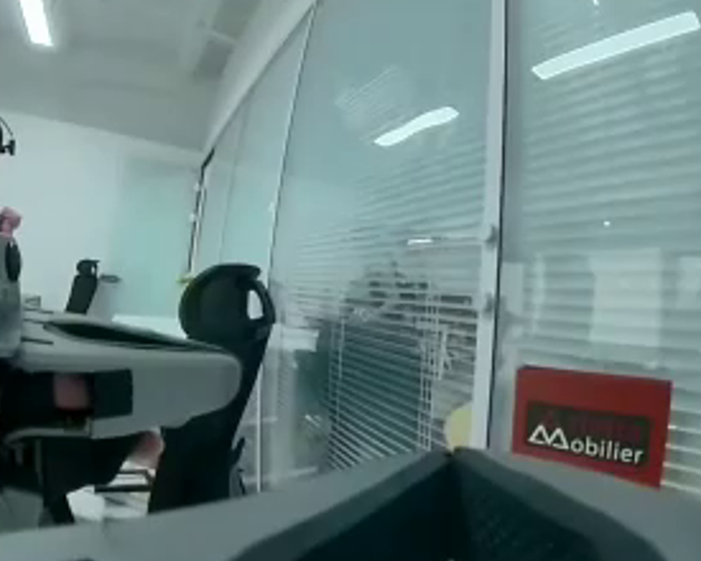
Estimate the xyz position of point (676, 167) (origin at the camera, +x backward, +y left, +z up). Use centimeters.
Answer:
(-32.4, -36.4, 13.0)

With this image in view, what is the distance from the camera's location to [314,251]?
1.166m

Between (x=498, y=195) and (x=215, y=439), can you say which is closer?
(x=498, y=195)

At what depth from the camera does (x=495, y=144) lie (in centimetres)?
56.4

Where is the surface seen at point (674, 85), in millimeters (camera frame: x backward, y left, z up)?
(-320, -374, 237)

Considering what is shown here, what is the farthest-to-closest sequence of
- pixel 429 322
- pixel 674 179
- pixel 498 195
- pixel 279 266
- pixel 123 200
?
pixel 123 200
pixel 279 266
pixel 429 322
pixel 498 195
pixel 674 179

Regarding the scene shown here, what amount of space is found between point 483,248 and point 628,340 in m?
0.259

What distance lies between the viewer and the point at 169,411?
0.177 m

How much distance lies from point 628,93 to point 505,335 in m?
0.382

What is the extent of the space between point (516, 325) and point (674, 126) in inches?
13.45

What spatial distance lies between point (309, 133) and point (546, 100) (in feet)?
3.196

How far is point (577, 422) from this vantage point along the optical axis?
348 mm

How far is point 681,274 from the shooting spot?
0.320 m

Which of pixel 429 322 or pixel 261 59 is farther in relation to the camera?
pixel 261 59

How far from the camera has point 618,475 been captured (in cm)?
30.9

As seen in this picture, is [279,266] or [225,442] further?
[279,266]

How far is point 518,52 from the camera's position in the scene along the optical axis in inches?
21.11

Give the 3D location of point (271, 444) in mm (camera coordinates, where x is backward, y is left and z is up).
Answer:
(-1437, 313, -617)

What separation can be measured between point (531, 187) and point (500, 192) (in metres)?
0.056

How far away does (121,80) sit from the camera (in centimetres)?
356.6

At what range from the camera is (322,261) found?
1113 mm

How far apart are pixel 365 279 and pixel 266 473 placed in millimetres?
1026

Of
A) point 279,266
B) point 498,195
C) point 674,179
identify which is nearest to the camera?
point 674,179
